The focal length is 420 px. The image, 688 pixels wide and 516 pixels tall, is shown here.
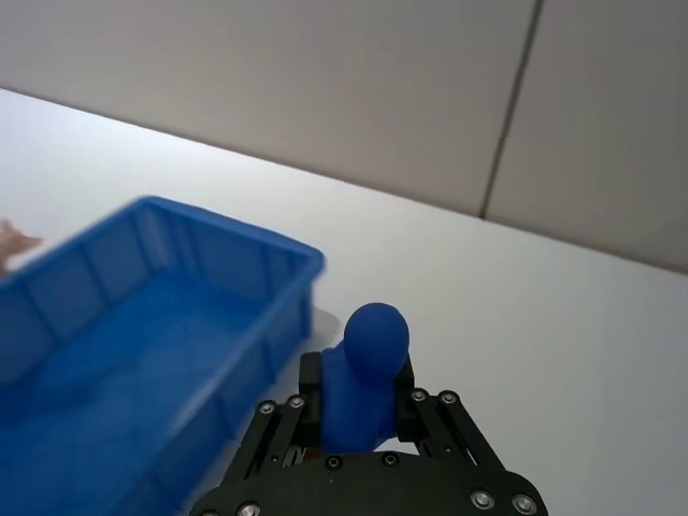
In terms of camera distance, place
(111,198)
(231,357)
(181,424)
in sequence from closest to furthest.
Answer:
(181,424), (231,357), (111,198)

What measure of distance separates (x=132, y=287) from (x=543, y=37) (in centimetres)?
41.3

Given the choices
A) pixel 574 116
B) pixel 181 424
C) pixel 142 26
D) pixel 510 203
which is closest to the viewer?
pixel 181 424

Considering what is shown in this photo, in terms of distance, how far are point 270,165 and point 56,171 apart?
27.0 centimetres

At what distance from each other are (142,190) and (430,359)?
0.390m

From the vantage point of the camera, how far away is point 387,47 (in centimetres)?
42.6

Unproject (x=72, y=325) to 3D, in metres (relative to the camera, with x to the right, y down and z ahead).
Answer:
(-0.204, 0.051, 0.318)

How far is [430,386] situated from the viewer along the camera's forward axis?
0.302m

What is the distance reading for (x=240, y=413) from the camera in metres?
0.266

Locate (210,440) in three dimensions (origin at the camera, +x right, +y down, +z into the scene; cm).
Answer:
(-7.5, 10.4, 24.0)

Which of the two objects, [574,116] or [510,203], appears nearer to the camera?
[574,116]

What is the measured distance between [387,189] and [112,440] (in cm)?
38.0

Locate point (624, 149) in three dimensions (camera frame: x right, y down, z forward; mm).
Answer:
(254, -98, 377)

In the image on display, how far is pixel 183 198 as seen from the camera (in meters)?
0.494

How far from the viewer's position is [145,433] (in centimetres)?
26.7

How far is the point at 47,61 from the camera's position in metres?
0.670

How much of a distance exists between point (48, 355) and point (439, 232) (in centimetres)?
36.1

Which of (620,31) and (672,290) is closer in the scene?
(620,31)

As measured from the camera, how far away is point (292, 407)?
144mm

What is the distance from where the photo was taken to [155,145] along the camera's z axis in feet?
1.941

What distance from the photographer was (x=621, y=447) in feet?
0.880

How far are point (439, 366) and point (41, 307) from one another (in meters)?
0.287

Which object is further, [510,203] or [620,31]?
[510,203]
